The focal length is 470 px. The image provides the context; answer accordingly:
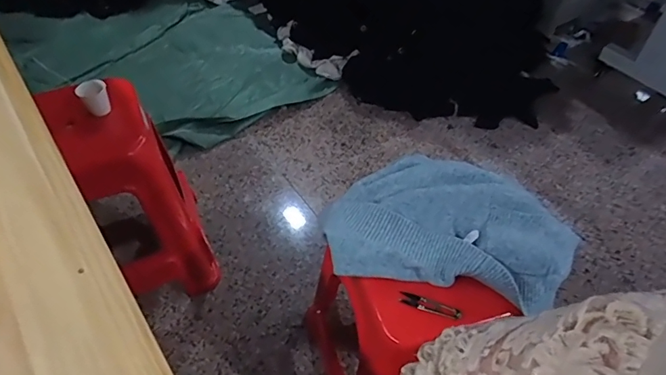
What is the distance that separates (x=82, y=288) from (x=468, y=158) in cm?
140.5

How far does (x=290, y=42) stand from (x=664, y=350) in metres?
1.985

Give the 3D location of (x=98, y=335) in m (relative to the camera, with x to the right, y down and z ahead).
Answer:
(-0.244, 0.154, 0.488)

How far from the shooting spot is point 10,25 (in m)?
2.135

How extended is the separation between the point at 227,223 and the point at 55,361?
3.279ft

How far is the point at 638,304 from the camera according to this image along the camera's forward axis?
8.40 inches

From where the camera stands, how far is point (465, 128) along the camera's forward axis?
181.3 centimetres

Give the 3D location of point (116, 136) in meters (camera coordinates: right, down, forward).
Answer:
(-0.475, -0.112, 1.032)

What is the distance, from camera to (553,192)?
5.271 feet

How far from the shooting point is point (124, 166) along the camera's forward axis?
3.323 ft

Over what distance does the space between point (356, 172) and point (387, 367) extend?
0.960m

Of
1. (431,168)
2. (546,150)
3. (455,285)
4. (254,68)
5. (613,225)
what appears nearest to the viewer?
(455,285)

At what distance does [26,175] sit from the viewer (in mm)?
638

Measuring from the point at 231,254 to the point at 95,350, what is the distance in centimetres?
91.8

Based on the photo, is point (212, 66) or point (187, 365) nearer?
point (187, 365)

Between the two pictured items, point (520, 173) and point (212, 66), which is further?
point (212, 66)

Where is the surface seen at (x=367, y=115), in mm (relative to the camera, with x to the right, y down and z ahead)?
(133, -281, 1830)

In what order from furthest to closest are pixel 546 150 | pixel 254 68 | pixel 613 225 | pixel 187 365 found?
pixel 254 68 → pixel 546 150 → pixel 613 225 → pixel 187 365

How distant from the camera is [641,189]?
1.639 meters

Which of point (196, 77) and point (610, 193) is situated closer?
point (610, 193)

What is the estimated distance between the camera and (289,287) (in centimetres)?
133.5

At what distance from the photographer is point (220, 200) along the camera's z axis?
1.535 m

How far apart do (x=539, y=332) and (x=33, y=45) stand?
2.357 m
